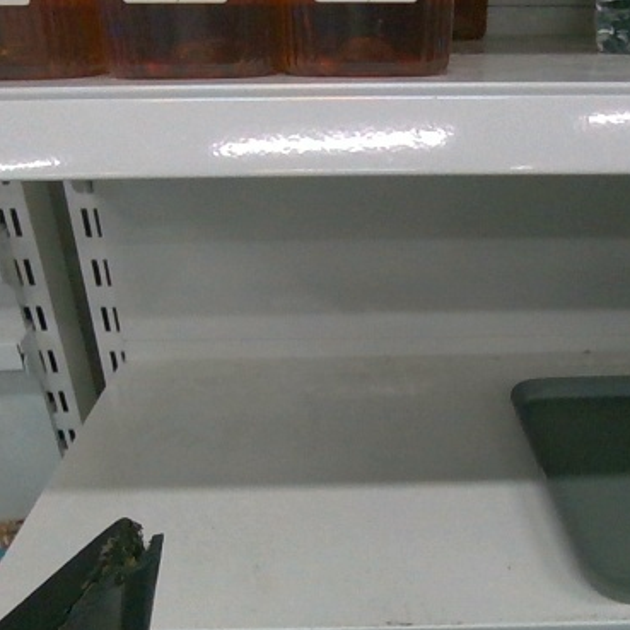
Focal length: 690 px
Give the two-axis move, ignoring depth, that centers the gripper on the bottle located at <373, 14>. Slide 6 millimetres left and 55 millimetres up.
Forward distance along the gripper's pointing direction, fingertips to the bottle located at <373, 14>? 227 millimetres or so.
